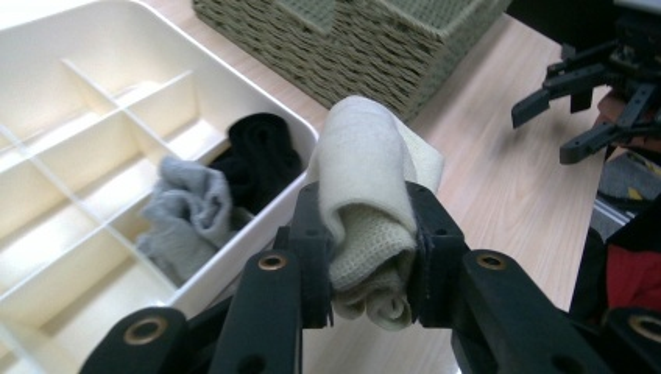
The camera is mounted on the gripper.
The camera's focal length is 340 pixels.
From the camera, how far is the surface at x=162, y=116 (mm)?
about 255 millimeters
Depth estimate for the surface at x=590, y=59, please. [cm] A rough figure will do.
about 31 centimeters
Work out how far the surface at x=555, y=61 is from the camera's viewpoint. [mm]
about 478 millimeters
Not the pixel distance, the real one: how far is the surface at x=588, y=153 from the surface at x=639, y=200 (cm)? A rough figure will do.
about 133 centimeters
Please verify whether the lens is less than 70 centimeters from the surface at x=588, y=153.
yes
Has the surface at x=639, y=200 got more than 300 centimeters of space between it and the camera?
no
